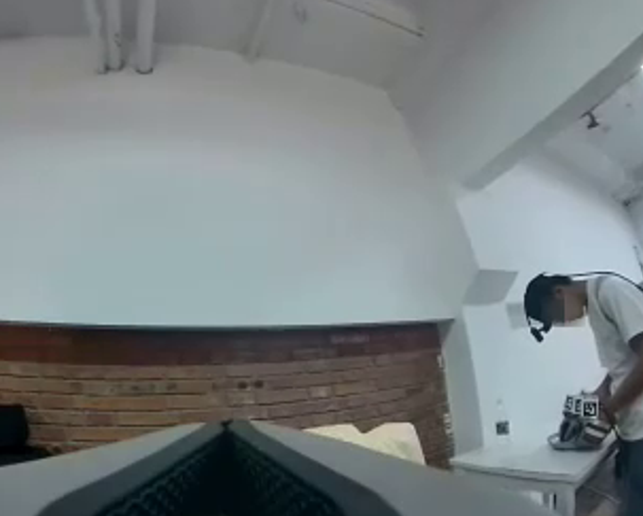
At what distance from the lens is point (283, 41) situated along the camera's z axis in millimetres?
1779

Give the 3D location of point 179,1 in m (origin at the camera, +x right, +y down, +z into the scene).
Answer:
(-0.678, -1.415, 1.349)

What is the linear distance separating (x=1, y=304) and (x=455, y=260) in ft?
6.93

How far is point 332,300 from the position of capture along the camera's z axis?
4.680ft

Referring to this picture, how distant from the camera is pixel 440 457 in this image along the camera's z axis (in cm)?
157.6

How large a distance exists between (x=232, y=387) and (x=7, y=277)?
3.249 ft

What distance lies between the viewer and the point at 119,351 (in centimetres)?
103.3

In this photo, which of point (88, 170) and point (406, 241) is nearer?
point (88, 170)

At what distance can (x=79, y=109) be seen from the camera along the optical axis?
3.779 ft

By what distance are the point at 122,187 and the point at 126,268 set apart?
1.193 ft

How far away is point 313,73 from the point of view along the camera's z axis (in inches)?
78.31

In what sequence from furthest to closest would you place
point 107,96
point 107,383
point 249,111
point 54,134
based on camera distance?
point 249,111, point 107,96, point 54,134, point 107,383

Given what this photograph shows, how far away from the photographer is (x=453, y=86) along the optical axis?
183.4cm

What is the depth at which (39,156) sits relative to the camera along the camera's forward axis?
3.254ft

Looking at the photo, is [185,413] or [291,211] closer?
[185,413]

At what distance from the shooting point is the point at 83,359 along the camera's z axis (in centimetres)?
95.3

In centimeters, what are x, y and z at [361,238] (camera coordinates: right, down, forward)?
(20.1, -9.4, 162.8)

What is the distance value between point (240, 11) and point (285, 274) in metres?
1.50

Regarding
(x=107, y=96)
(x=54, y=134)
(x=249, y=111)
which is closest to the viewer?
(x=54, y=134)

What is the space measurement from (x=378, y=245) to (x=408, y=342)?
0.54m

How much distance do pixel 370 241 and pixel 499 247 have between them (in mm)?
799

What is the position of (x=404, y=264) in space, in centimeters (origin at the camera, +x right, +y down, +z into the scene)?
(43.2, 3.2, 171.0)

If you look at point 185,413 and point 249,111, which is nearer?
point 185,413
